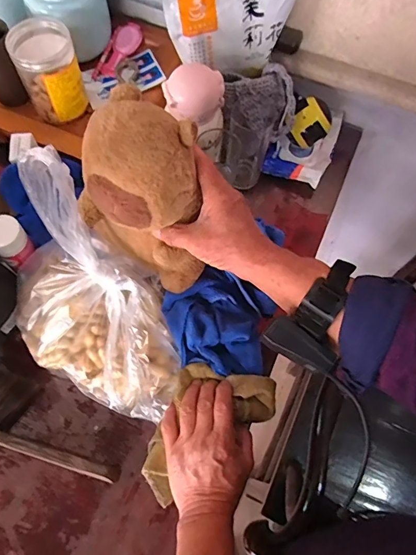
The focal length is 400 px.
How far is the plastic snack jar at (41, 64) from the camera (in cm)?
57.3
